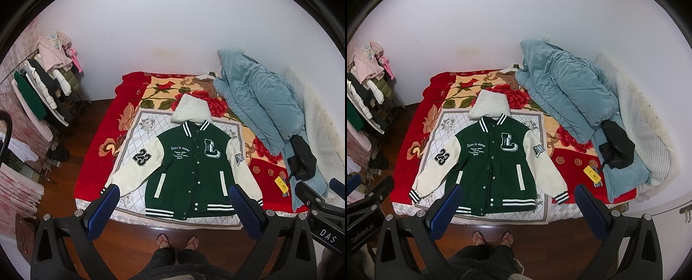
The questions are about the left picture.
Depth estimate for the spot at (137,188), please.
71.0 centimeters
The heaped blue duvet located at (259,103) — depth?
86.3 centimeters
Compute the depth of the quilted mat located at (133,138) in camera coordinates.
88.1 centimeters
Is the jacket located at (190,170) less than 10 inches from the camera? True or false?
False
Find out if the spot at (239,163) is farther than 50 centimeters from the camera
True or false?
True
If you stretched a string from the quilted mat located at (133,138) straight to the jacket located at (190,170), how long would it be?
43.2 centimeters
